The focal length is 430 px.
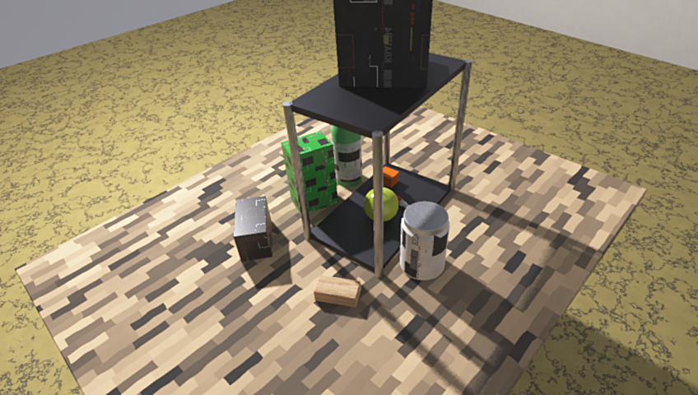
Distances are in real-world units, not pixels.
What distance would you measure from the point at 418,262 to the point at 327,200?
29.6cm

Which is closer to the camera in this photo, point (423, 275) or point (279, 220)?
point (423, 275)

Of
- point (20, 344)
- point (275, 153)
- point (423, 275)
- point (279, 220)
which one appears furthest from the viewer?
point (20, 344)

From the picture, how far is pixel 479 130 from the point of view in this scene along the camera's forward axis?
123.2 centimetres

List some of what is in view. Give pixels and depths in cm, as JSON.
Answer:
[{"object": "bottle", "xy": [347, 156], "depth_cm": 100.3}, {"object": "block", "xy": [337, 290], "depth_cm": 78.5}, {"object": "jar", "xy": [424, 240], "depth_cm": 75.1}, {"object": "box", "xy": [253, 229], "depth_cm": 85.4}]

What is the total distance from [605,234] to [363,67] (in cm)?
61.3

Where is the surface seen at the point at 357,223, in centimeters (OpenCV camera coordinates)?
(1.9, 5.7, 94.0)

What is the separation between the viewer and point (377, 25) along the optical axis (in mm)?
688

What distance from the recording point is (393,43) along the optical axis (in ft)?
2.306

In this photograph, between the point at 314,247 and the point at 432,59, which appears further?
the point at 314,247

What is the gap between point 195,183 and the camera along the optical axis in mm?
1107

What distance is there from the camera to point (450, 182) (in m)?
1.008

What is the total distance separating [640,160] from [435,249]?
87.49 inches

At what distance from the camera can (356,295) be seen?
777mm

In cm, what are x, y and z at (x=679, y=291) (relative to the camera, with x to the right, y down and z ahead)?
(132.7, 37.9, 172.2)

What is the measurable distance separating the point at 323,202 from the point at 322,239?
0.116 metres

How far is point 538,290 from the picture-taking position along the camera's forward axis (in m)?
0.796

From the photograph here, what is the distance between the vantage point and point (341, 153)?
3.281 ft
